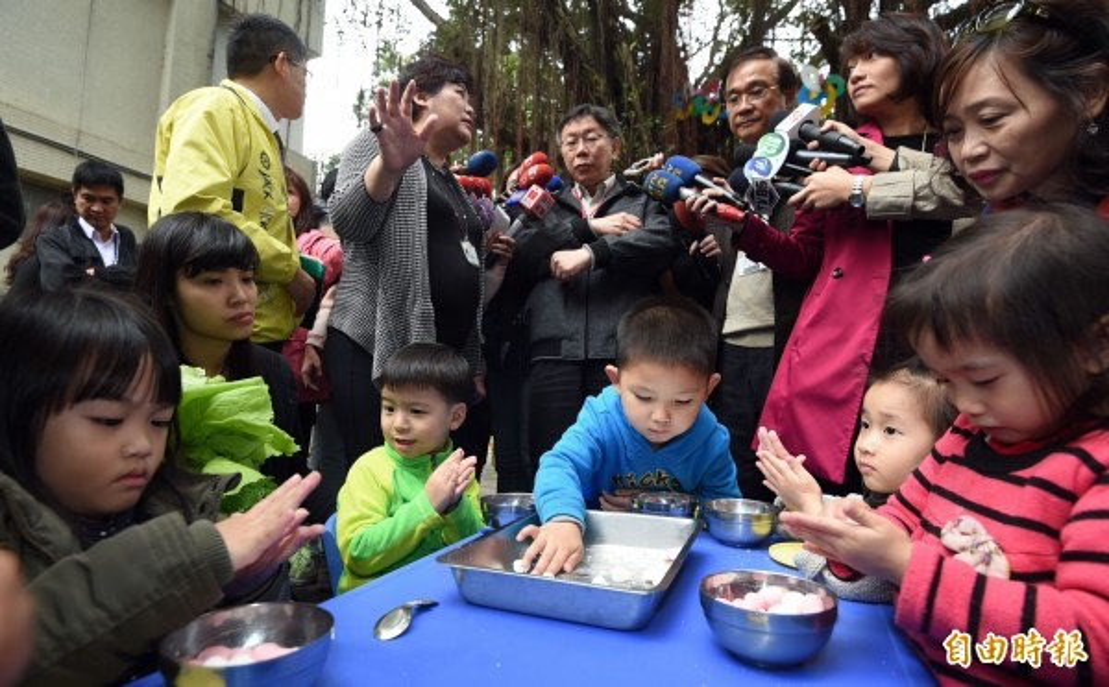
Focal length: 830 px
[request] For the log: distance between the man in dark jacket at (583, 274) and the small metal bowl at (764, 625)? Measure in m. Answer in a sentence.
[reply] distance from the man in dark jacket at (583, 274) to the small metal bowl at (764, 625) is roughly 1.448 m
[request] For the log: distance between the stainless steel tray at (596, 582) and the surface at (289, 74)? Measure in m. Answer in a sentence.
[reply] distance from the stainless steel tray at (596, 582) to the surface at (289, 74) is roughly 1.619 m
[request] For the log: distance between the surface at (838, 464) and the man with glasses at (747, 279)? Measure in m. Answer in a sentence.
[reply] distance from the surface at (838, 464) to the man with glasses at (747, 279) is roughly 0.577 m
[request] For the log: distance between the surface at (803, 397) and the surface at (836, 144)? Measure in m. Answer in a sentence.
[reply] distance from the surface at (803, 397) to the surface at (836, 144) is roughly 0.577 m
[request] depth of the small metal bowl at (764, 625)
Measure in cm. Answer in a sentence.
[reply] The small metal bowl at (764, 625) appears at a camera distance of 95.1 cm.
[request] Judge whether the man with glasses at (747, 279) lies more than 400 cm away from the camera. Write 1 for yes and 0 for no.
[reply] 0
